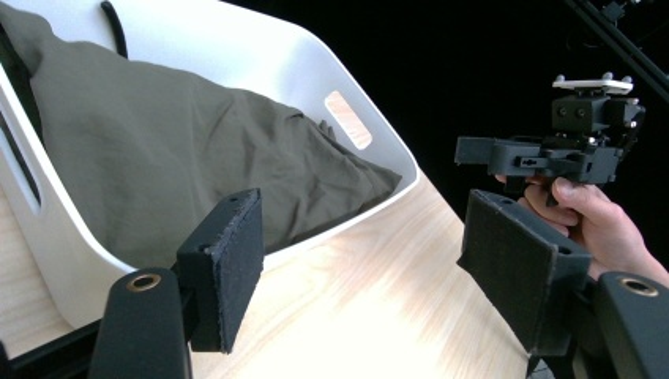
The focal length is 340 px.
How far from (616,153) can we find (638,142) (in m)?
1.00

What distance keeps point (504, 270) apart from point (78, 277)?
0.15 metres

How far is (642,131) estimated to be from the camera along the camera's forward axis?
1.00 m

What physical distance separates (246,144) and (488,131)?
1.18 meters

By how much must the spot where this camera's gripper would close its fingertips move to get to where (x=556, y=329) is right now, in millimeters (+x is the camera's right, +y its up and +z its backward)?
(36, -21, 44)

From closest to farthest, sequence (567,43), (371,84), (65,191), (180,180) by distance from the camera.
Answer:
(65,191)
(180,180)
(567,43)
(371,84)

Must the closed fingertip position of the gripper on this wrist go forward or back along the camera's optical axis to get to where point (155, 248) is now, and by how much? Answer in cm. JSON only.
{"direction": "forward", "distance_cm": 4.3}

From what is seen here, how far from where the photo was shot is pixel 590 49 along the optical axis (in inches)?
40.27

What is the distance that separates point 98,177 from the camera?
0.14 m

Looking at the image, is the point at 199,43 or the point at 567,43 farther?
the point at 567,43

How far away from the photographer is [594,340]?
6.0 centimetres

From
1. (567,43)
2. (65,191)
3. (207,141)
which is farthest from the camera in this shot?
(567,43)

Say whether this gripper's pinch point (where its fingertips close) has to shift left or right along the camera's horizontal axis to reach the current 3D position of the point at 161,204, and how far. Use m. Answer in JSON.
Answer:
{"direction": "left", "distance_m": 0.090}

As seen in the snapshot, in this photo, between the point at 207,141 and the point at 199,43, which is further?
the point at 199,43

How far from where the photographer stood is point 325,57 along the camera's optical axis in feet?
1.16

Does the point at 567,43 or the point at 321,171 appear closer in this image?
the point at 321,171

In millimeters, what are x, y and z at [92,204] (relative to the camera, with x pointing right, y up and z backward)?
(-97, -6, -135)

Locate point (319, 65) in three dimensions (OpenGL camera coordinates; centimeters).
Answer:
(-1.6, 13.1, -35.9)

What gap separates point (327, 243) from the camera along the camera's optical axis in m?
0.33

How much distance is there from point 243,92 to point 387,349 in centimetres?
26.0

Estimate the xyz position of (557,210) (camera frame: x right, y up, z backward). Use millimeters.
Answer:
(199, -19, -303)

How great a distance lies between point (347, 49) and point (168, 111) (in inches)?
53.66

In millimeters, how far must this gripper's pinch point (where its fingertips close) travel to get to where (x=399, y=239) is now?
308

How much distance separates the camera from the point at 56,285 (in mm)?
159

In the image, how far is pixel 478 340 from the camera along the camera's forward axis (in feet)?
1.27

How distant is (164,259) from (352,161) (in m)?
0.20

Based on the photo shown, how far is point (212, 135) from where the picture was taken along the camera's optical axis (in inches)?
9.49
